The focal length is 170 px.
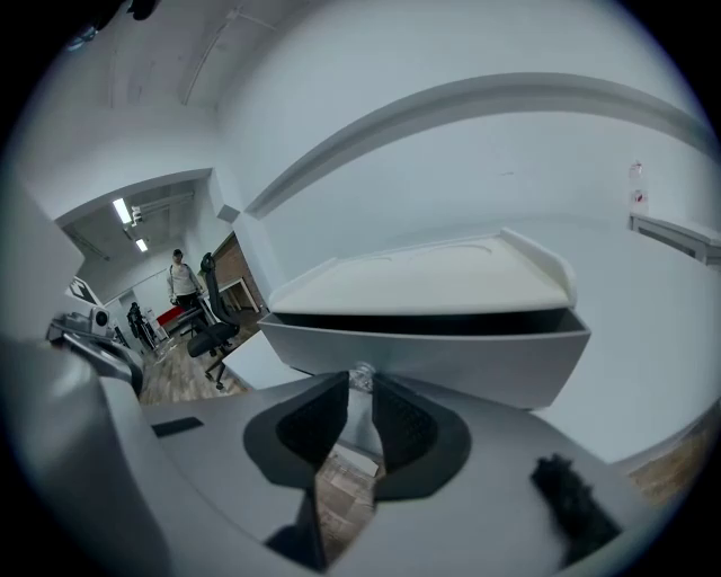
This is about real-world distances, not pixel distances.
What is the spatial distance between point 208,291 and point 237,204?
3.047ft

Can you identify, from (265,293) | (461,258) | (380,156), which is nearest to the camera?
(461,258)

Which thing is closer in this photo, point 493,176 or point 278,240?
point 493,176

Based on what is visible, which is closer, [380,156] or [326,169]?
[380,156]

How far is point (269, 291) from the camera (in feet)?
6.019

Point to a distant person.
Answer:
(181, 275)

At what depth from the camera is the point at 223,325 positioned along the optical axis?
4.366 ft

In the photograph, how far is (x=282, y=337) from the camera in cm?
13.8

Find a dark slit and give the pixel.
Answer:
(434, 323)

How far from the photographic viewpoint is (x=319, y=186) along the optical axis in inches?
45.44

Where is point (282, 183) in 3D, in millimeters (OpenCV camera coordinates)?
(-668, -887, 1232)

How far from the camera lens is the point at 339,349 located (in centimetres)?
11.4

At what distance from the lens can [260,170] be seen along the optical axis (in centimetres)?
115.9

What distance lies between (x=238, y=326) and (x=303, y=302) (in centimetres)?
174.3

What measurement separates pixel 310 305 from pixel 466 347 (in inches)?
4.33

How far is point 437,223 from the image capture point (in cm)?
91.4

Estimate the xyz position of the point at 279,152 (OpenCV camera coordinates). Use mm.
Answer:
(-610, -1016, 1007)

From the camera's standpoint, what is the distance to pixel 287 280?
6.092 ft

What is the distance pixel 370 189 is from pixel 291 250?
3.288 feet
